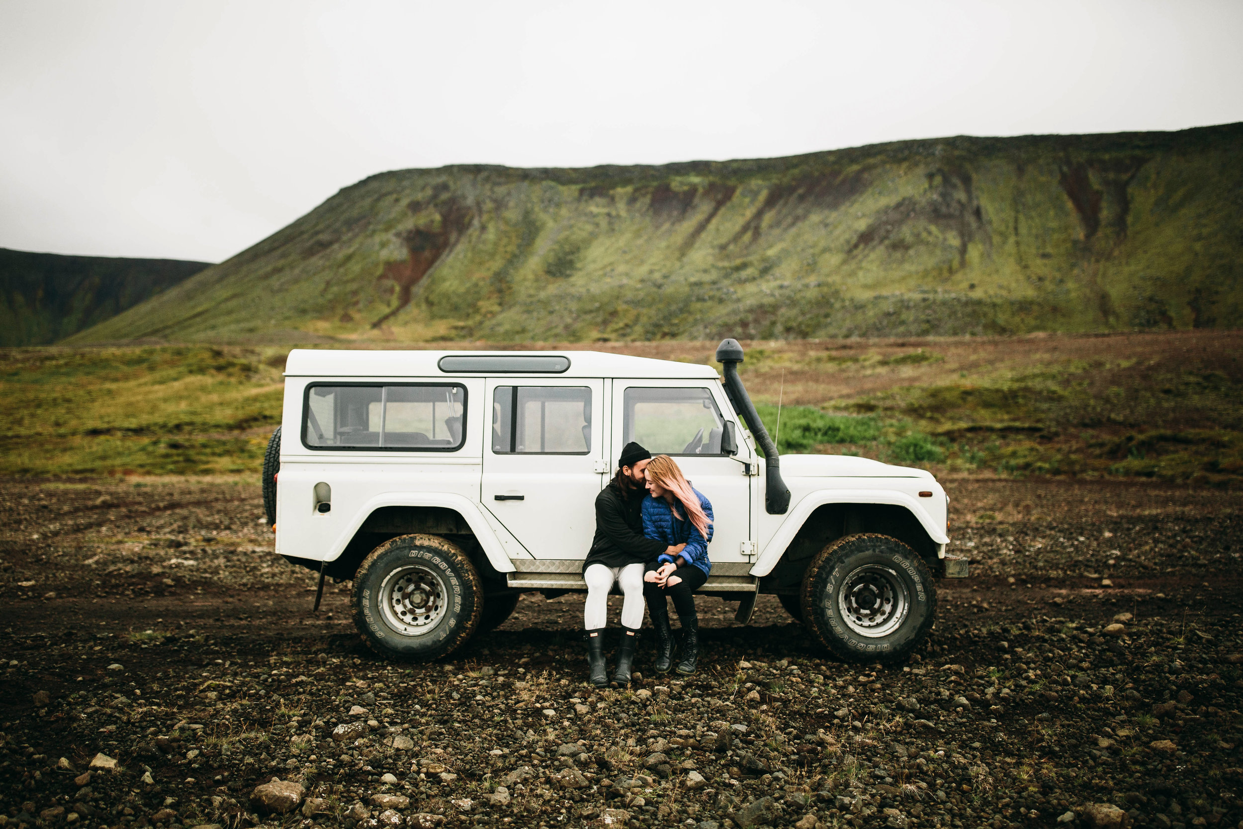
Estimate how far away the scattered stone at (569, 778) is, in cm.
426.6
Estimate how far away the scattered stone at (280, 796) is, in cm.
393.4
